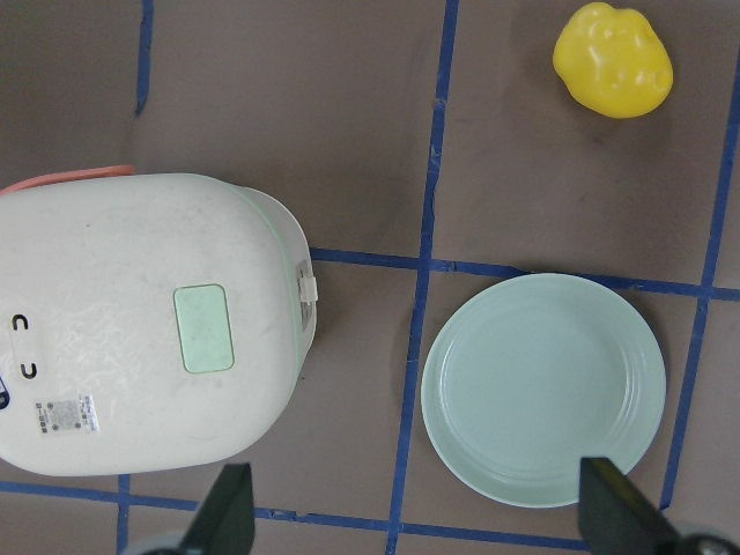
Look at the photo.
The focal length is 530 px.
Input: does the button located at x=201, y=311 fall within 300 mm of gripper tips
Write 1 for yes and 0 for no.
Output: 1
